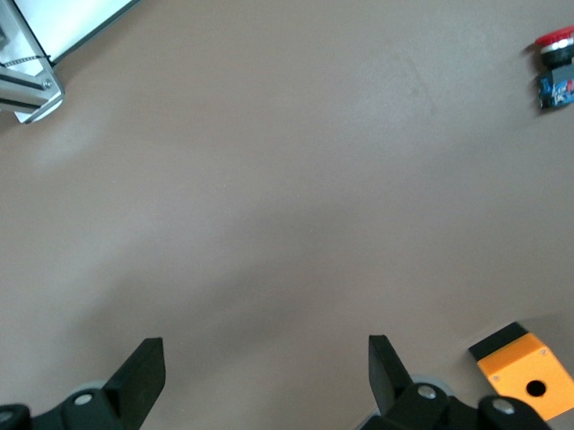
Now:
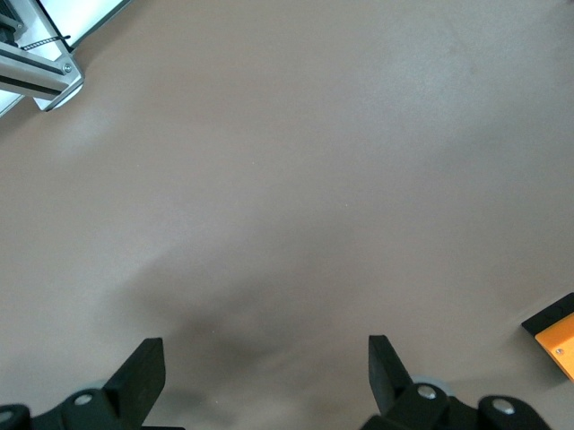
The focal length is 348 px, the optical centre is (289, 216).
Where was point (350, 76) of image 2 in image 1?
[319, 109]
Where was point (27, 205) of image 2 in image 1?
[3, 213]
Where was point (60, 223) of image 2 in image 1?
[36, 232]
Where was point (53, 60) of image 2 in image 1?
[33, 75]
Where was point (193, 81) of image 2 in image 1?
[170, 104]
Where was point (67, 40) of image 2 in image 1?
[49, 58]
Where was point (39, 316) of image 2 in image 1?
[12, 321]
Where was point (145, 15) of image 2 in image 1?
[126, 38]
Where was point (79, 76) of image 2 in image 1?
[59, 92]
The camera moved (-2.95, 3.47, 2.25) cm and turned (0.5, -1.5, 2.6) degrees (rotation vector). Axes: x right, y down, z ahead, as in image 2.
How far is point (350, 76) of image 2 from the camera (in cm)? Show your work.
In image 1: (319, 109)
Lens distortion: small
Without the rotation = (319, 109) rotated by (-0.5, 1.5, -2.6) degrees = (323, 111)
Parallax in y = 111 - 76 = 35 px
Pixels from centre = 111 - 216 = -105 px
Depth = (focal length * move down - pixels from centre * move ahead) / parallax = (348 * 3.47 - (-105) * 2.25) / 35 = (1207.56 - (-236.25)) / 35 = 1443.81 / 35 = 41.3 cm
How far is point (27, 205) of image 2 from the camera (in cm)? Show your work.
In image 1: (3, 213)
Lens distortion: small
Without the rotation = (3, 213) rotated by (-0.5, 1.5, -2.6) degrees = (18, 229)
Parallax in y = 229 - 205 = 24 px
Pixels from centre = 229 - 216 = 13 px
Depth = (focal length * move down - pixels from centre * move ahead) / parallax = (348 * 3.47 - 13 * 2.25) / 24 = (1207.56 - 29.25) / 24 = 1178.31 / 24 = 49.1 cm
